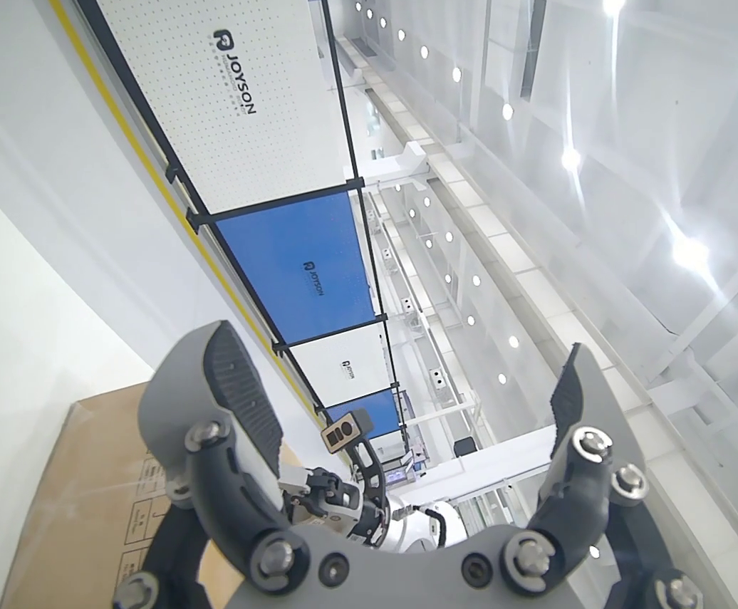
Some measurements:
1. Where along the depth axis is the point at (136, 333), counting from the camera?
Around 1.556 metres
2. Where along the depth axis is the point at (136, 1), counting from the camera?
Around 1.608 metres
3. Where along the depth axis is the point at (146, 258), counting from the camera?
Around 1.808 metres
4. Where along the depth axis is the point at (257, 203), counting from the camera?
Around 2.402 metres
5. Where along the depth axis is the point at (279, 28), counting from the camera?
Around 1.778 metres
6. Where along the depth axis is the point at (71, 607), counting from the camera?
Around 0.206 metres
